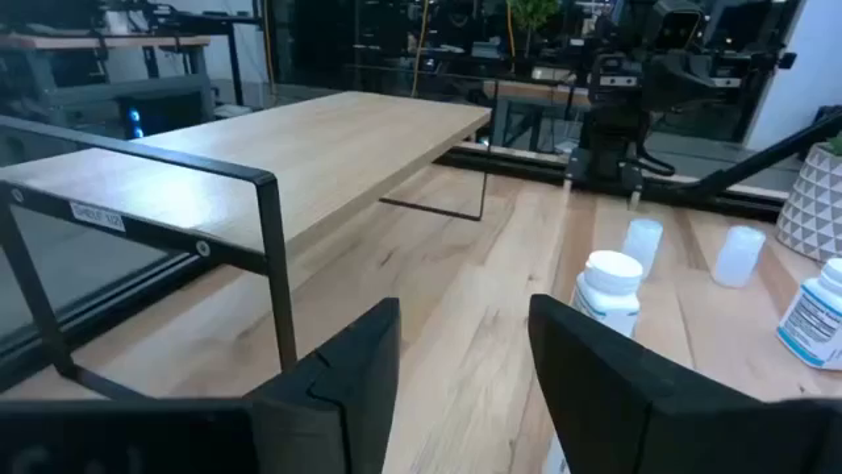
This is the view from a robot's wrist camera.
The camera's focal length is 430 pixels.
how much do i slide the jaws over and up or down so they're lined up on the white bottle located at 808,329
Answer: right: 31.2 centimeters, then down: 13.5 centimeters
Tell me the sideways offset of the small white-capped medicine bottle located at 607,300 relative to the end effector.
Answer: right: 12.4 centimeters
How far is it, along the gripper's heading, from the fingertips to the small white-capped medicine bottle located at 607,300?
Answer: approximately 18.6 centimeters
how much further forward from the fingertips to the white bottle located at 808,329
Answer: approximately 21.4 centimeters
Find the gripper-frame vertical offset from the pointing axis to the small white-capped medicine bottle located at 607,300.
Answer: down: 9.3 centimeters
